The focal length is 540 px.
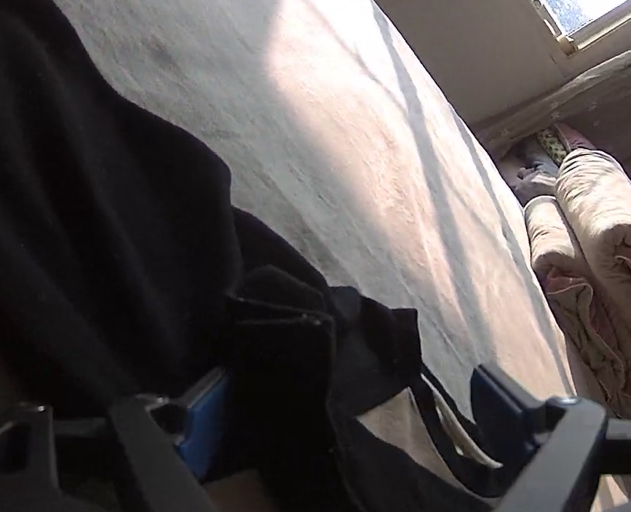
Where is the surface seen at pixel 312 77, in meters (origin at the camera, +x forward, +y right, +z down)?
(0.462, -0.004, -0.157)

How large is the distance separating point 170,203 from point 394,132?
450mm

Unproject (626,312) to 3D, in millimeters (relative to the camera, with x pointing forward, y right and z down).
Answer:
(923, 596, 112)

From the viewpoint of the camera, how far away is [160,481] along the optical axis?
0.241ft

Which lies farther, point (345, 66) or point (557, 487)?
point (345, 66)

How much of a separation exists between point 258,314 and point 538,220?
1182 millimetres

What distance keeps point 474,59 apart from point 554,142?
1.819 feet

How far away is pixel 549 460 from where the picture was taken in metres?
0.08

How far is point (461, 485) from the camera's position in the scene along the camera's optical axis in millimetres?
275

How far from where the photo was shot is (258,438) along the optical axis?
0.16 m

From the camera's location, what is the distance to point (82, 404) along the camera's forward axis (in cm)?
12.1

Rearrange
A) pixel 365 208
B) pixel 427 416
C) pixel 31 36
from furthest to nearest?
pixel 365 208
pixel 427 416
pixel 31 36

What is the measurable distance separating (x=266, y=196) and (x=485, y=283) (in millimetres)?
387

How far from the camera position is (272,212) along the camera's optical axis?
27.6cm

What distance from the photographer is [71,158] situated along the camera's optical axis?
0.17 metres

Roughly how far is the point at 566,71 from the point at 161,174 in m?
2.40

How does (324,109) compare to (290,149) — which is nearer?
(290,149)

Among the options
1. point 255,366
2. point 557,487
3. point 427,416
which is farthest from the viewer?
point 427,416

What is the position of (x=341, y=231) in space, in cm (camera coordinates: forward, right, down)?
(33.9, 1.6, -1.5)

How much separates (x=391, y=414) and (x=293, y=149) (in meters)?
0.18

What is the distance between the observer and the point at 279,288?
0.21 metres

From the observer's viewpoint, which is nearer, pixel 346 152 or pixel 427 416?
pixel 427 416

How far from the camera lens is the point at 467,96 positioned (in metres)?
2.31
